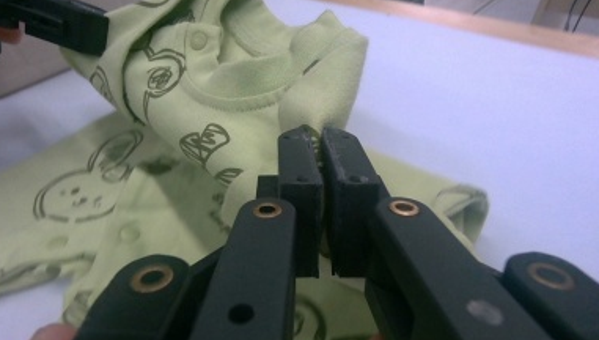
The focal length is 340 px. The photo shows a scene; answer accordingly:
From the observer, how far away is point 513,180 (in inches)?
7.88

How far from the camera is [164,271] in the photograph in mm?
60

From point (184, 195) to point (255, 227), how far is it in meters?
0.139

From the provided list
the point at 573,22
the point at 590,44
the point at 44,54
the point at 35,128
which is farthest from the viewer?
the point at 573,22

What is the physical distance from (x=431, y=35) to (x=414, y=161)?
0.625ft

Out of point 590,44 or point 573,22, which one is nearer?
point 590,44

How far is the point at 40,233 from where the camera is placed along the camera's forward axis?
17.7 cm

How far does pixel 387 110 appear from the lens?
25.5 centimetres

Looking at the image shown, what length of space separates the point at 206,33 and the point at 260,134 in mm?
72

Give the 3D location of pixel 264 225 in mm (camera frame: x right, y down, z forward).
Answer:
(-7, 11, 70)

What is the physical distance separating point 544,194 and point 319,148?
0.506ft

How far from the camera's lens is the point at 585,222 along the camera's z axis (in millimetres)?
177

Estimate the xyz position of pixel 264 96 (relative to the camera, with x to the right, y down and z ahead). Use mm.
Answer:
(-15, -32, 150)

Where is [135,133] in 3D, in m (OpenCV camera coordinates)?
(-0.119, -0.027, 0.244)

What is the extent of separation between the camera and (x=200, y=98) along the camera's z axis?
0.524 feet

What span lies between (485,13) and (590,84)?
2.216 m

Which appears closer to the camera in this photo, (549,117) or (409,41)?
(549,117)

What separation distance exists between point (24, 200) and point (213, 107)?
0.480ft

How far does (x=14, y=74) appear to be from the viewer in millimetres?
300

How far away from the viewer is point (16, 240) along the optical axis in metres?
0.174

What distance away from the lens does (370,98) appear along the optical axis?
0.268 metres

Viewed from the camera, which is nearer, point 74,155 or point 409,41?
point 74,155

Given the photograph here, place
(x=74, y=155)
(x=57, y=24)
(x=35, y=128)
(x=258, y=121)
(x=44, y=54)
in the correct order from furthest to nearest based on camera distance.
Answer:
1. (x=44, y=54)
2. (x=35, y=128)
3. (x=74, y=155)
4. (x=57, y=24)
5. (x=258, y=121)
